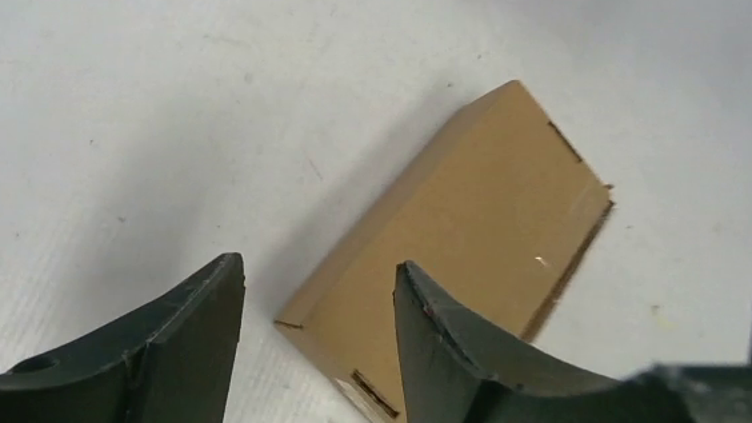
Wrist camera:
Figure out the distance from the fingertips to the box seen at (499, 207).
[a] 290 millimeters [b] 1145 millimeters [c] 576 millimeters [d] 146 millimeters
d
